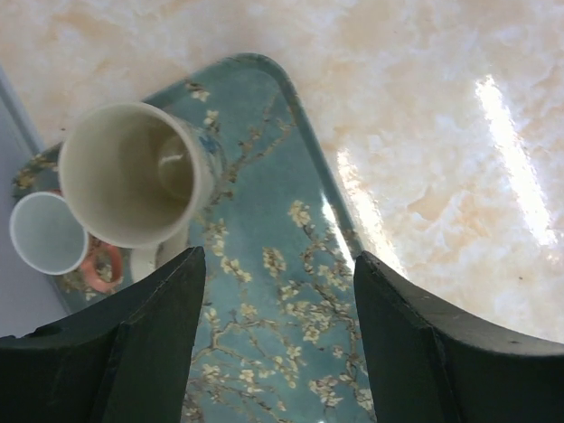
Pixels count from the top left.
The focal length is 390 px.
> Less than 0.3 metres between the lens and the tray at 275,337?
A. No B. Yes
A.
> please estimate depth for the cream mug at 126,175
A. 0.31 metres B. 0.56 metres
A.
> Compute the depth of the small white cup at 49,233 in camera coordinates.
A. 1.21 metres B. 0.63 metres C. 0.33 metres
C.
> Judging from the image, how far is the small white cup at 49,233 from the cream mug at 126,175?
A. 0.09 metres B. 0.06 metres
A.
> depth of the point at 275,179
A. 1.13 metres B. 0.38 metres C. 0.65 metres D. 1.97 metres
B.
